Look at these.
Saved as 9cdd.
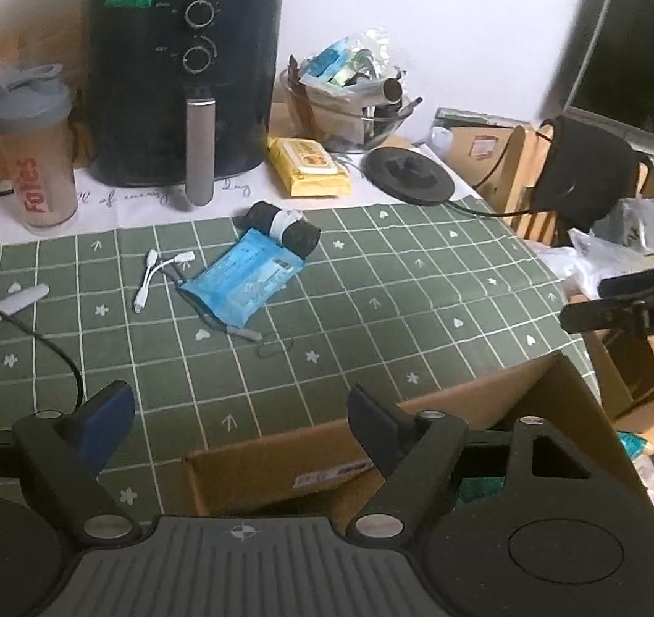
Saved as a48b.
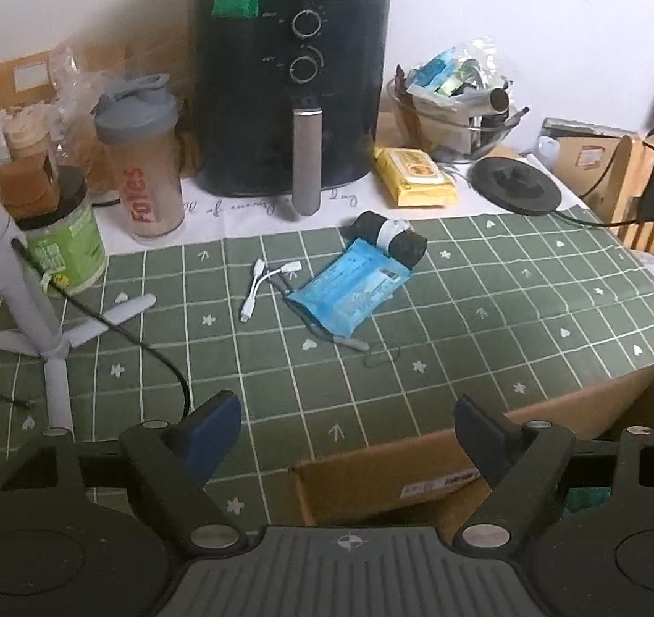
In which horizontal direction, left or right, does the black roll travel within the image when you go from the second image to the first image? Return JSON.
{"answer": "left"}
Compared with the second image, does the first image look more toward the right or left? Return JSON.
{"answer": "right"}
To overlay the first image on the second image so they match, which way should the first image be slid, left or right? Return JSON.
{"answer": "right"}
